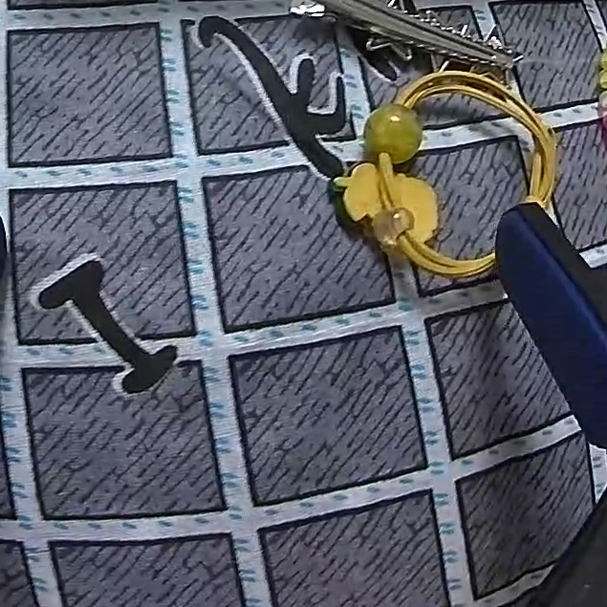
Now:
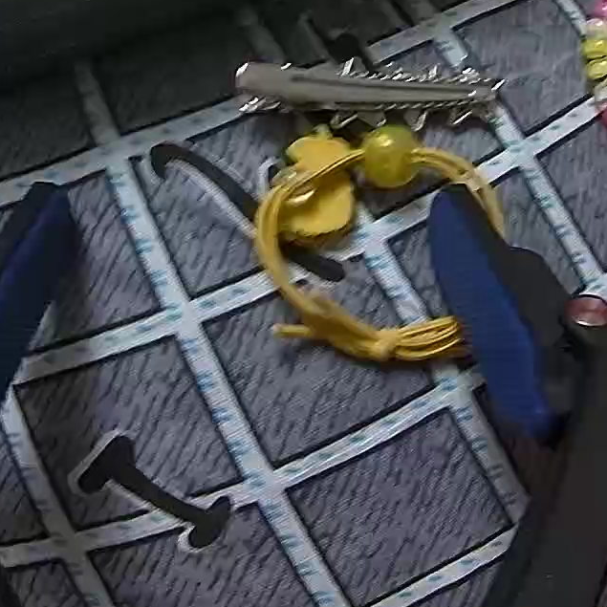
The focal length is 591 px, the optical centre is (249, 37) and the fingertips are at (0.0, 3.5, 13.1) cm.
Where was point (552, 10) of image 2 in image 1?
[580, 19]
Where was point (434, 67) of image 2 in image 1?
[465, 27]
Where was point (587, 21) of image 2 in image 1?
out of view
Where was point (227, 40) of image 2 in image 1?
out of view
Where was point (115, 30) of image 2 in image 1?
out of view
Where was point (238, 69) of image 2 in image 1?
out of view
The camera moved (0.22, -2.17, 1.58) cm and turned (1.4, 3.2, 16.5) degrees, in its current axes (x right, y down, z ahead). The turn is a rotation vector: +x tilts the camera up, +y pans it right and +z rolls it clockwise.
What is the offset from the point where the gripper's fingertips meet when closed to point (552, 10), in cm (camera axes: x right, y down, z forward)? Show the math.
Same point in image 1: (580, 19)
Lens distortion: too large to triangulate
Depth by eye ≈ 15.2 cm
Right of the camera ≈ 8.6 cm
Down from the camera ≈ -0.7 cm
From the fingertips = (right, down, depth) - fingertips = (8.6, -0.7, 15.2) - (0.0, 3.5, 13.1) = (8.6, -4.2, 2.1) cm
Between the fingers? no
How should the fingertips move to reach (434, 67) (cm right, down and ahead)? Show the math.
Same point in image 1: (465, 27)
Lens distortion: small
Without the rotation = (465, 27) rotated by (-1.4, -3.2, -16.5) degrees = (419, -14)
Disparity in y = -14 - 67 = -81 px
Pixels from centre = -14 - 37 = -51 px
Depth = (focal length × move down - pixels from centre × move ahead) / disparity = (591 × (-2.17) - (-51) × 1.58) / (-81) = (-1282.47 - (-80.58)) / (-81) = -1201.89 / (-81) = 14.8 cm
Right of the camera ≈ 4.8 cm
Down from the camera ≈ 0.8 cm
From the fingertips = (right, down, depth) - fingertips = (4.8, 0.8, 14.8) - (0.0, 3.5, 13.1) = (4.8, -2.7, 1.7) cm
Between the fingers? no
